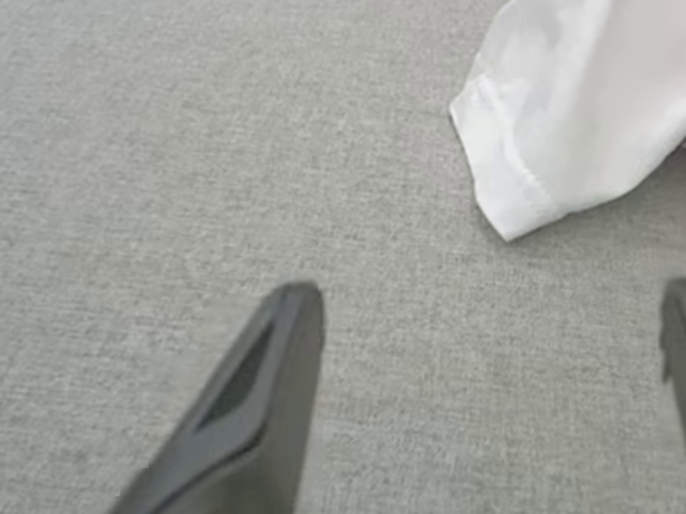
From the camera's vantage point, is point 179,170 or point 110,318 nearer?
point 110,318

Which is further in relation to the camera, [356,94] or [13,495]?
[356,94]

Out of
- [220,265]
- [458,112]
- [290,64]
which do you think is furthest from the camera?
[290,64]

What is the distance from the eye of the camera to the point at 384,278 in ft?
0.729

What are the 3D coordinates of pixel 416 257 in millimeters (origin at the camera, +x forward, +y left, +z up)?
(228, -20, 0)

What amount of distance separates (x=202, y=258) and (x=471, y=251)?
0.069 metres

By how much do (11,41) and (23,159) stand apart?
0.240 ft

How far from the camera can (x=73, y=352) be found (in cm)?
20.5

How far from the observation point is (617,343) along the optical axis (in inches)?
8.15

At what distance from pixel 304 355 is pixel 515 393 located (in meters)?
0.110

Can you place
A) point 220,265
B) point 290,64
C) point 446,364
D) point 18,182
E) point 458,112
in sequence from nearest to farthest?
point 446,364
point 220,265
point 18,182
point 458,112
point 290,64

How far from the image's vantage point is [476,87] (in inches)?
10.58

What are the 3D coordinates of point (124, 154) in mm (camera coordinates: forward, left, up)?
(258, 61, 29)

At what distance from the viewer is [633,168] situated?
23.1 centimetres

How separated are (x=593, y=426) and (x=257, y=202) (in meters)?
0.109

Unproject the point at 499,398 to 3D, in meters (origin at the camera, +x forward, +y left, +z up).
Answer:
(0.195, -0.036, -0.032)

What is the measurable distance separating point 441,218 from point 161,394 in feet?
0.293

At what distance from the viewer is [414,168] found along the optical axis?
10.11 inches

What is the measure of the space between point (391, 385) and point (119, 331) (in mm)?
64

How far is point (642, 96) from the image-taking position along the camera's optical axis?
0.228 metres

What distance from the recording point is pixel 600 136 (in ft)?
0.750

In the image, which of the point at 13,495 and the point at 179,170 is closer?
the point at 13,495

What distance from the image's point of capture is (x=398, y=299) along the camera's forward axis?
8.53 inches
